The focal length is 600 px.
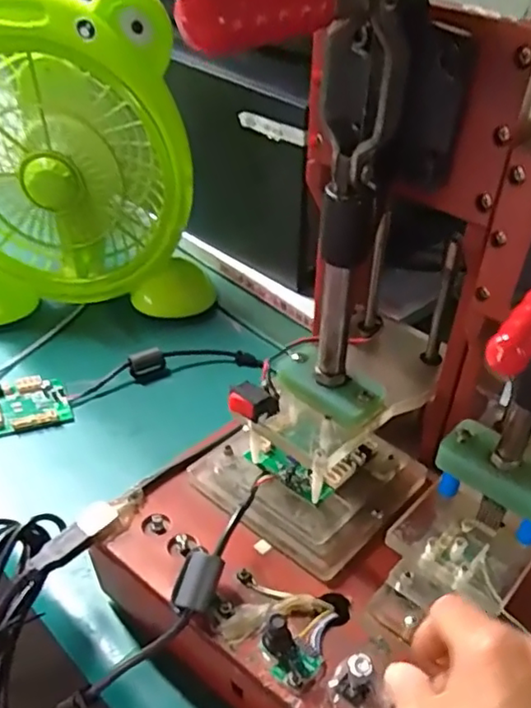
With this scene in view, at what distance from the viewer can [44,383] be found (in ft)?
1.82

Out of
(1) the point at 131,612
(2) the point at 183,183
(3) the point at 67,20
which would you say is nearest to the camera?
(1) the point at 131,612

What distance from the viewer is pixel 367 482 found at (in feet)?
1.15

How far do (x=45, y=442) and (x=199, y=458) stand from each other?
204 mm

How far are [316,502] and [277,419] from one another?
0.202 feet

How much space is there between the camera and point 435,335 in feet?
1.18

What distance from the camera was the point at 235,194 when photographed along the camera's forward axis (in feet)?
2.07

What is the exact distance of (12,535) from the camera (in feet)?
1.19

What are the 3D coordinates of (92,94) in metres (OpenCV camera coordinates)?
(-0.162, -0.243, 0.662)

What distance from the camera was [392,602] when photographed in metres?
0.30

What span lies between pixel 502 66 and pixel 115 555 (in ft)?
0.96

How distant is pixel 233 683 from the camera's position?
0.30m

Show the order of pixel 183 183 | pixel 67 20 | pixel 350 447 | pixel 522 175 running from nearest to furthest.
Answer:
pixel 522 175
pixel 350 447
pixel 67 20
pixel 183 183

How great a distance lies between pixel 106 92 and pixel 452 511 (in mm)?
543

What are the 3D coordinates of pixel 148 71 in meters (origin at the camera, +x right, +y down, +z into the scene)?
(-0.093, -0.230, 0.570)

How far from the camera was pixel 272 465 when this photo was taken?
352 mm

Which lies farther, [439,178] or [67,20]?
[67,20]

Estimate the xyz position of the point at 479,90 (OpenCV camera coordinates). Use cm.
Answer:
(8.7, -10.3, 25.4)

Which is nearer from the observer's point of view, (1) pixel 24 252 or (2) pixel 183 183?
(2) pixel 183 183

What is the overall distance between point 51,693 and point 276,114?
100.9 centimetres

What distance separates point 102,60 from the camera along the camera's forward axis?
0.56 meters

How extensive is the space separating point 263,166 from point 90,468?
0.32m

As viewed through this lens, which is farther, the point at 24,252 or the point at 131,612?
the point at 24,252
